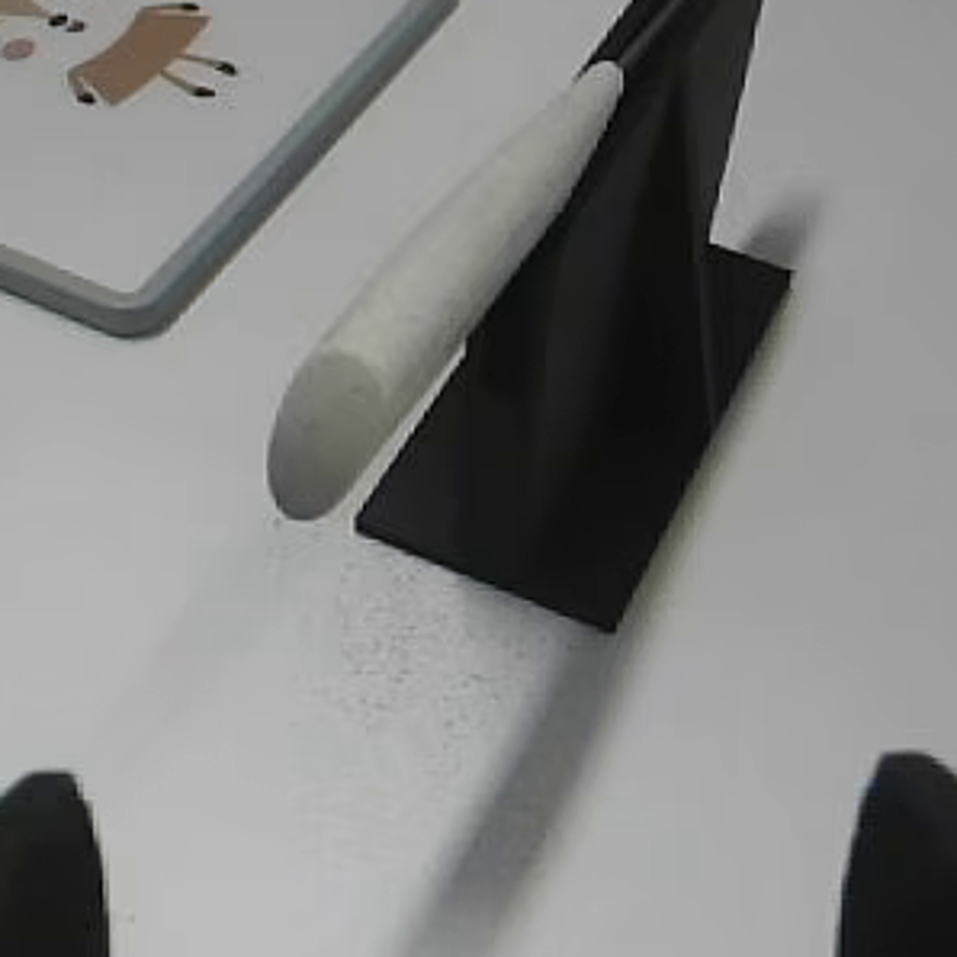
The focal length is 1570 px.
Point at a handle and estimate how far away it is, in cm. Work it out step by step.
Pixel: (383, 351)
Opposite edges: (399, 250), (480, 313)
Size in the image = √((480 - 399)² + (313 - 250)²) = 103 px
Real size ≈ 1.9 cm
Depth = focal length · real size / size in the image = 1570 · 1.9 / 103 = 29.0 cm
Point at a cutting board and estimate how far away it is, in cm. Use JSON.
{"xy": [155, 43], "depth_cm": 55.1}
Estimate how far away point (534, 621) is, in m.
0.420
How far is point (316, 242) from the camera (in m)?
0.505
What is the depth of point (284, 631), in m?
0.412
